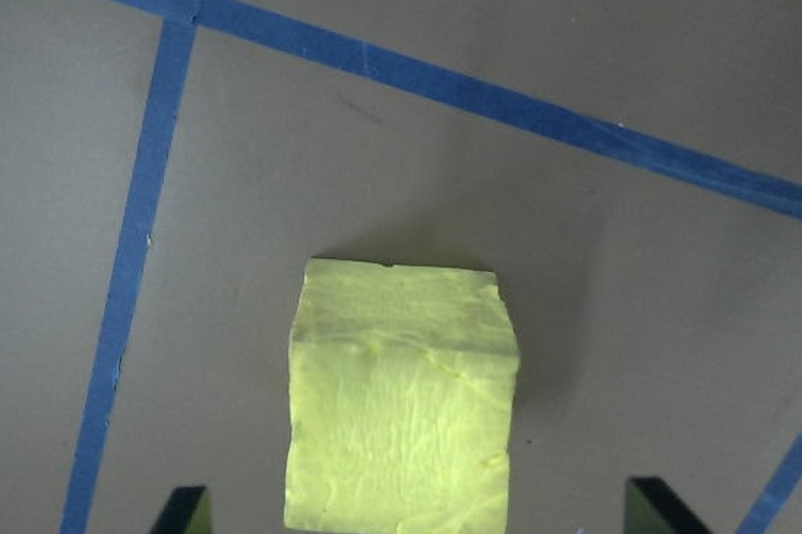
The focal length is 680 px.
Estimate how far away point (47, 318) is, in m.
0.24
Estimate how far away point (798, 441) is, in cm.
23.8
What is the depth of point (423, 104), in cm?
20.6
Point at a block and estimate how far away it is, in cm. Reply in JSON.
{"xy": [406, 350], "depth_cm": 16.9}
